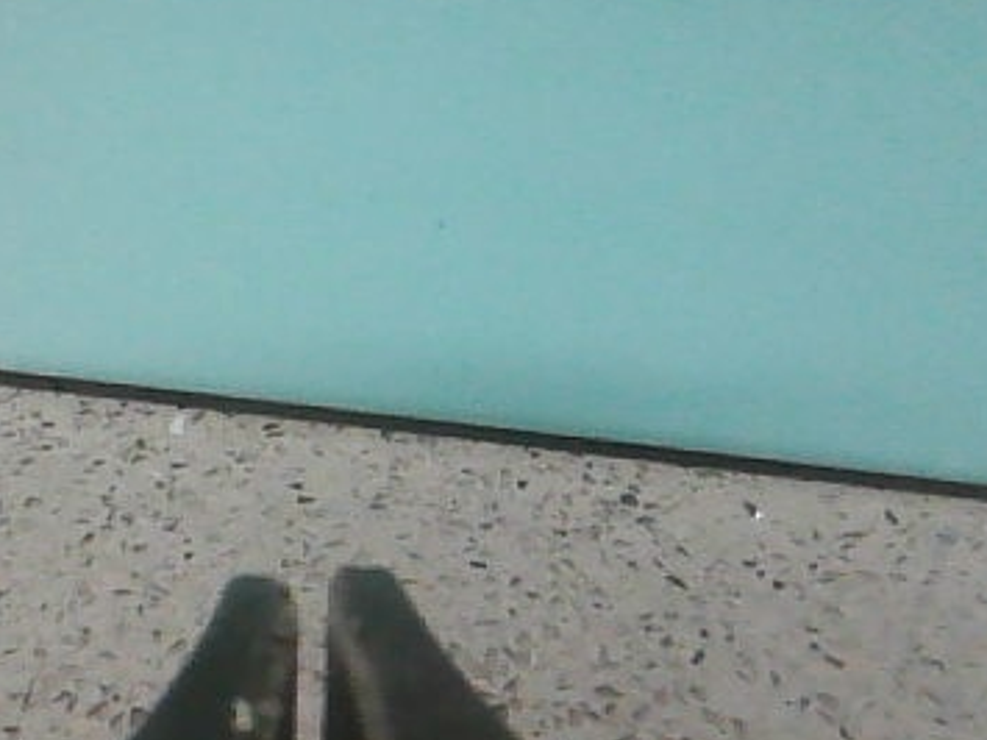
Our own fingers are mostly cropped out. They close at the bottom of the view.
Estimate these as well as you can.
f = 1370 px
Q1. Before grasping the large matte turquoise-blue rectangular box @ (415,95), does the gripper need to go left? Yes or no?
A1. no

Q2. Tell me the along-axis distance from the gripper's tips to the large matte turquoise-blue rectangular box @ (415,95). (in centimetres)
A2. About 7.9 centimetres.

